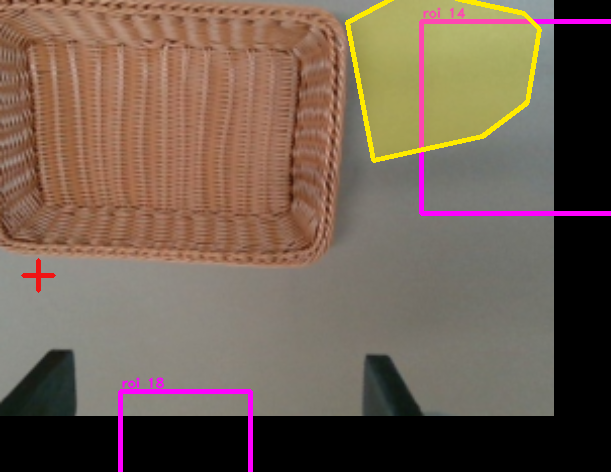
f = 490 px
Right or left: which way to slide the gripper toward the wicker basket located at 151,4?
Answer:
left
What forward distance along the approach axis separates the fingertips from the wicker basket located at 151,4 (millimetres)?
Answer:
287
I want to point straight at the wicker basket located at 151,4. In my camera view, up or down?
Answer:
up
